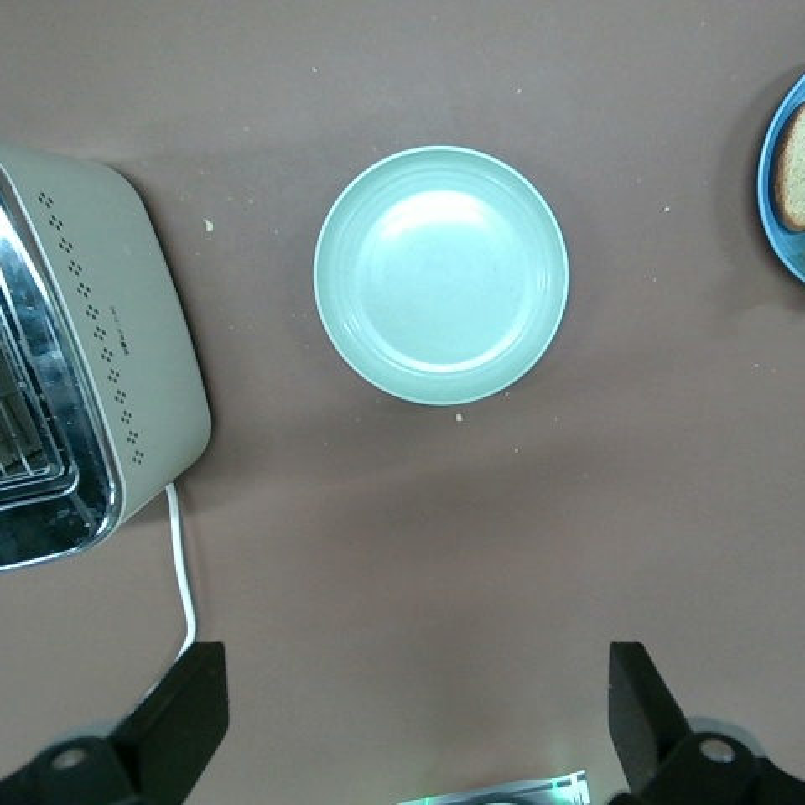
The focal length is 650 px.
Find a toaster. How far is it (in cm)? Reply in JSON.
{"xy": [56, 339], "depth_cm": 35.4}
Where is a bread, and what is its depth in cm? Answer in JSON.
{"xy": [800, 200], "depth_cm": 50.1}
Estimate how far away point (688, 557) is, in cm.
59.8
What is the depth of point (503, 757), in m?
0.65
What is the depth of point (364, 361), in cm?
52.6
